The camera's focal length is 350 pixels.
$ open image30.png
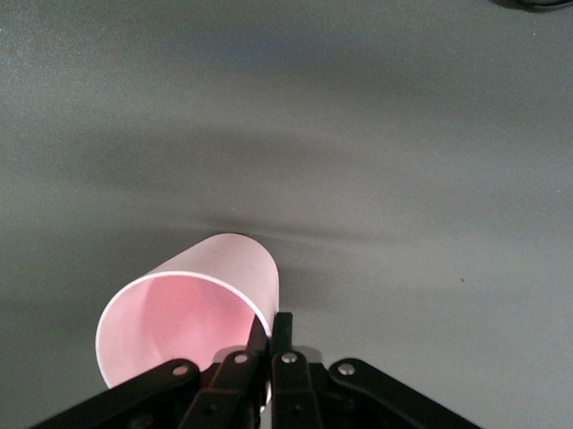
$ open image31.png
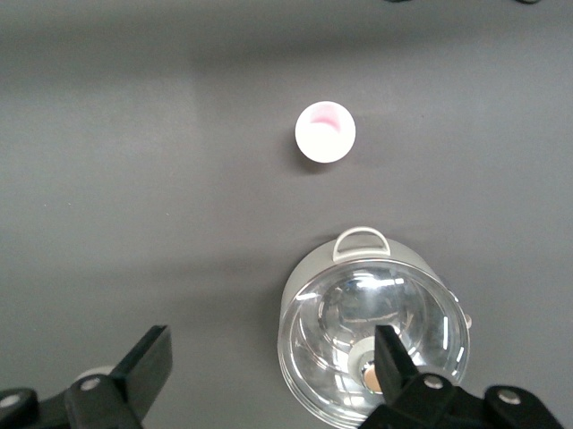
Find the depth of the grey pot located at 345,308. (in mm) Approximately 552 millimetres
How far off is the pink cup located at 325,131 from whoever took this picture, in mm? Approximately 524 millimetres
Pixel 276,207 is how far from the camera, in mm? Approximately 548 millimetres
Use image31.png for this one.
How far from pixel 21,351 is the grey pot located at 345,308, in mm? Approximately 572 millimetres
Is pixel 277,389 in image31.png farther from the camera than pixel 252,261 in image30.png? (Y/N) Y
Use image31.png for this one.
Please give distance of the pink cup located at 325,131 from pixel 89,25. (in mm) Approximately 389 millimetres
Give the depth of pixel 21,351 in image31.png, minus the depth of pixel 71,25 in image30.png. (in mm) 430 millimetres
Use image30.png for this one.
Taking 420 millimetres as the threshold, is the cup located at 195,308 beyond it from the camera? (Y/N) N
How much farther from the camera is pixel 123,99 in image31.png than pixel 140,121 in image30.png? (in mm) 337 millimetres
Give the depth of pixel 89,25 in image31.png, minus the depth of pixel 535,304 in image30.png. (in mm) 272 millimetres
